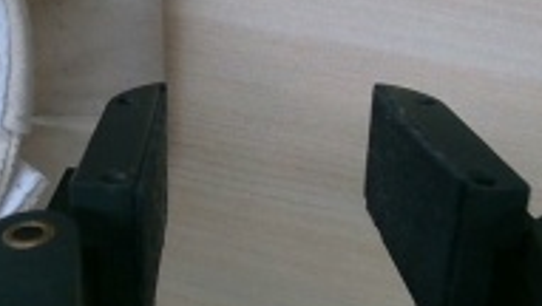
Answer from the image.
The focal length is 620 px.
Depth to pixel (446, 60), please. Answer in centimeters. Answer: That's 18.0 centimeters.
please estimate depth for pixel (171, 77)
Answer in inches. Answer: Roughly 7.3 inches.
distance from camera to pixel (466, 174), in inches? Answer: Roughly 3.1 inches from the viewpoint.
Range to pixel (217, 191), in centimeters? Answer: Roughly 17.8 centimeters from the viewpoint.
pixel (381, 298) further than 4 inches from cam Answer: yes
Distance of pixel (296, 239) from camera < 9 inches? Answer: yes
